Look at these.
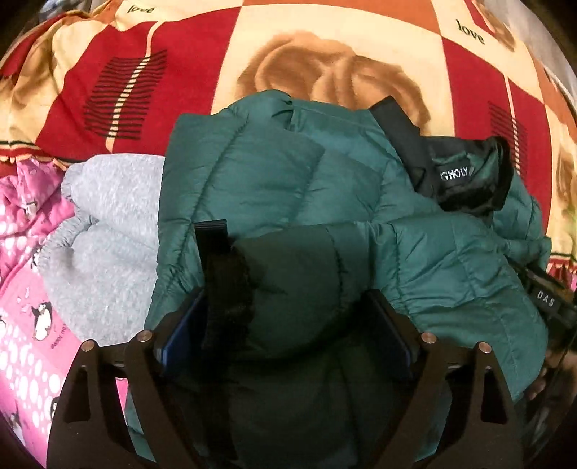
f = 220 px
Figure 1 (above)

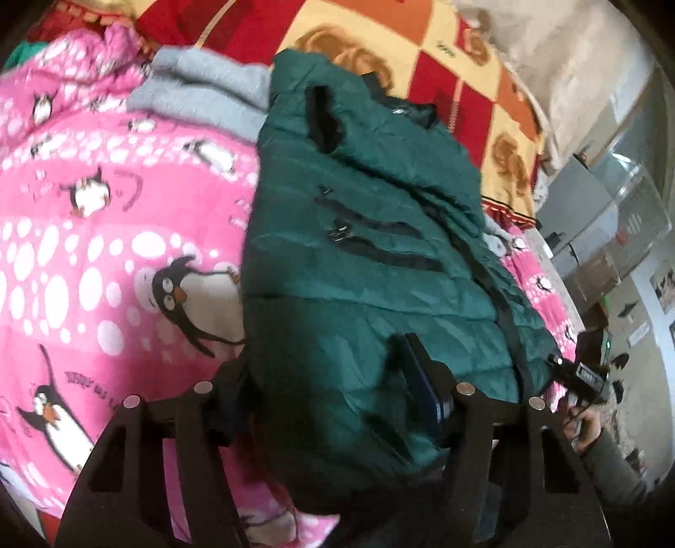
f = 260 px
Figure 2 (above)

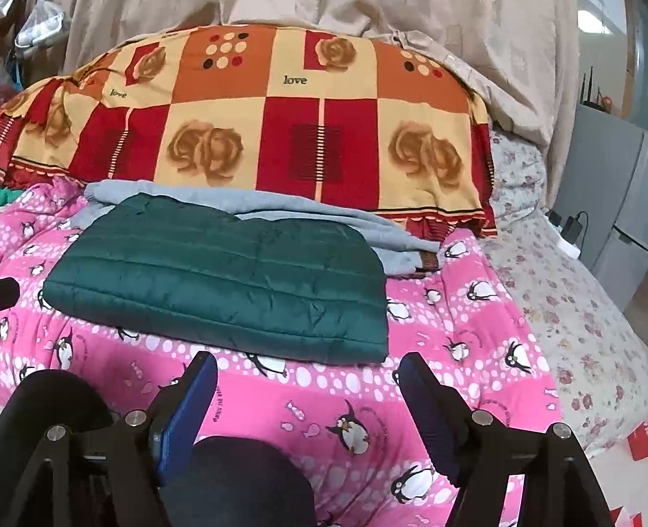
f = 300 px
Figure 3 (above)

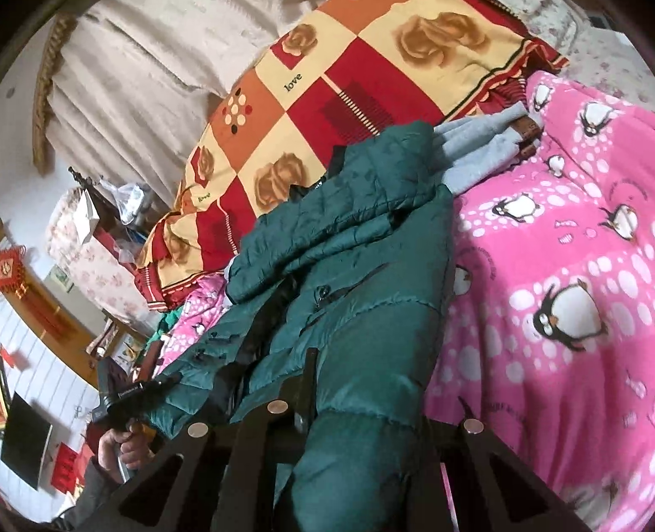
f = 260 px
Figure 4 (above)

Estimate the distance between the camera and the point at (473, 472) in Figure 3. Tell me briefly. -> I'd estimate 52 mm.
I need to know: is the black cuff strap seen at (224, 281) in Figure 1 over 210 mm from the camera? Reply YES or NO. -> NO.
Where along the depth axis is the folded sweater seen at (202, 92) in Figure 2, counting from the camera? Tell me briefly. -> About 241 mm.
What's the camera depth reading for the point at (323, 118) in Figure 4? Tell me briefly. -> About 522 mm from the camera.
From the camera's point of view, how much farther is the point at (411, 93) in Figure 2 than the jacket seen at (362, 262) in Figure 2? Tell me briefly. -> The point at (411, 93) in Figure 2 is farther by 265 mm.
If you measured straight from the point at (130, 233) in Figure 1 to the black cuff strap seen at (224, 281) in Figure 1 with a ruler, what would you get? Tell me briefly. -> It's about 118 mm.
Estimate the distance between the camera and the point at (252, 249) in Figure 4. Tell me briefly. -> It's about 422 mm away.
